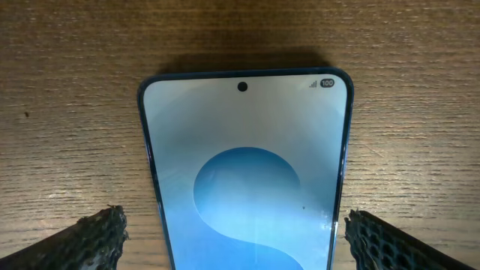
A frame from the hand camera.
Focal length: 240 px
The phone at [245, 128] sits 4 cm from the gripper's fingertips.
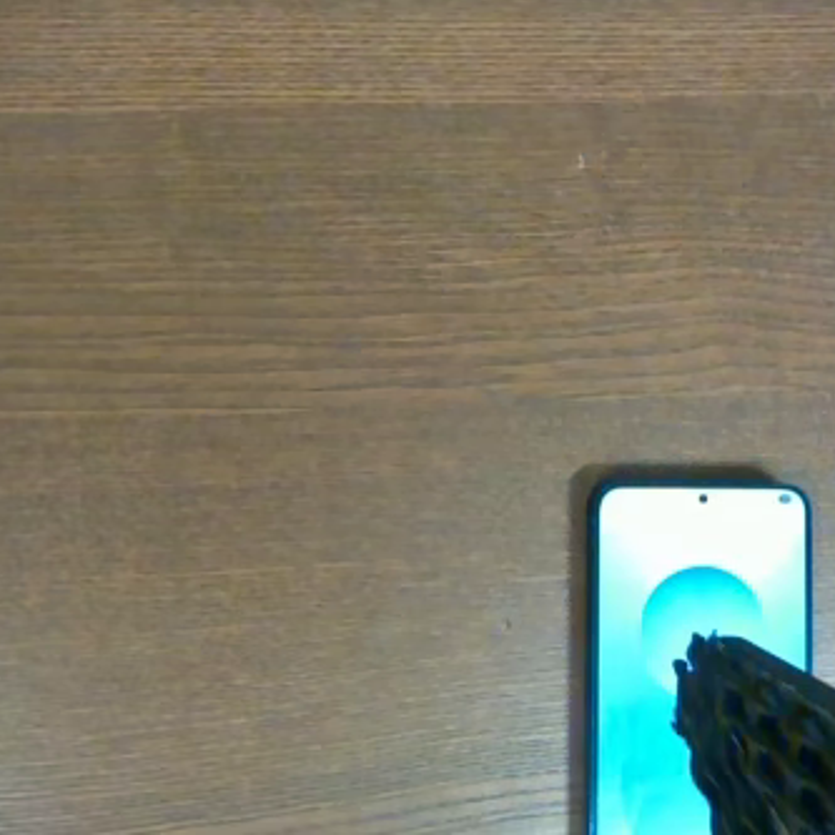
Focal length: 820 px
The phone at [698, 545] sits 22 cm from the gripper's fingertips.
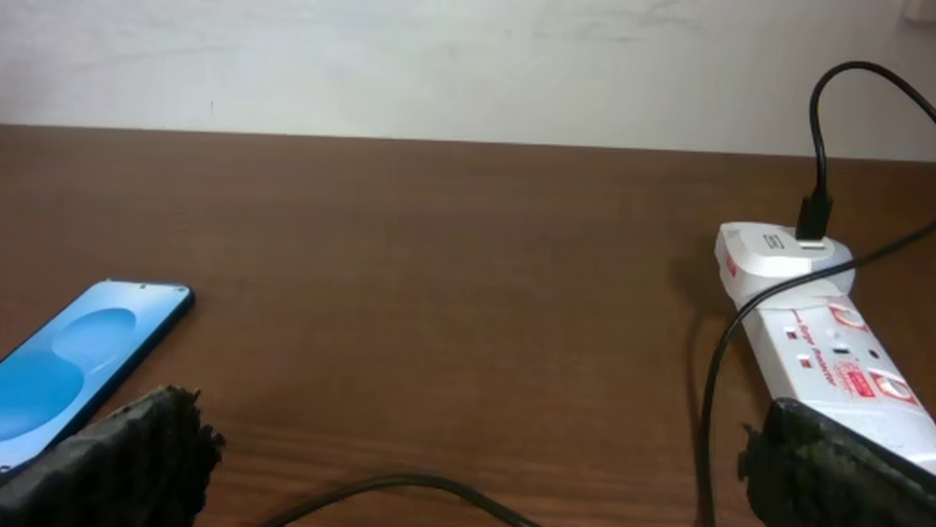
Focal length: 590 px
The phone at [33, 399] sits 33 cm from the gripper's fingertips.
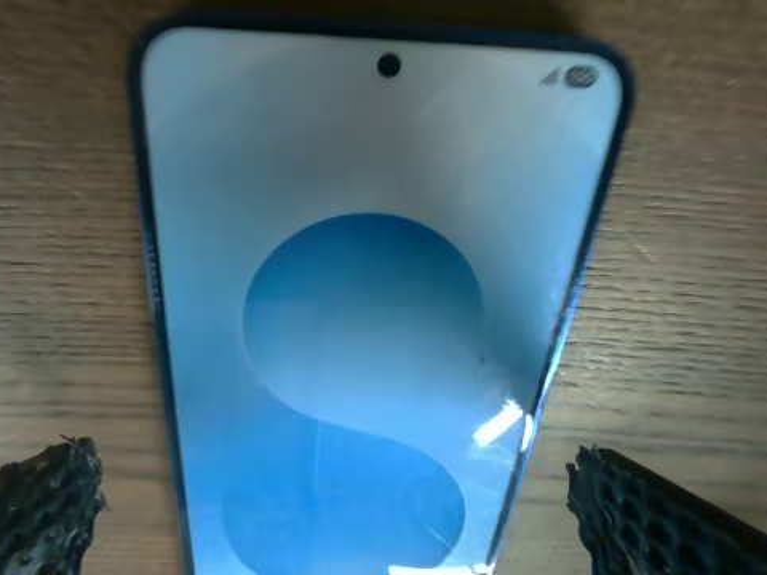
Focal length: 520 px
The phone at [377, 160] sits 6 cm from the gripper's fingertips.
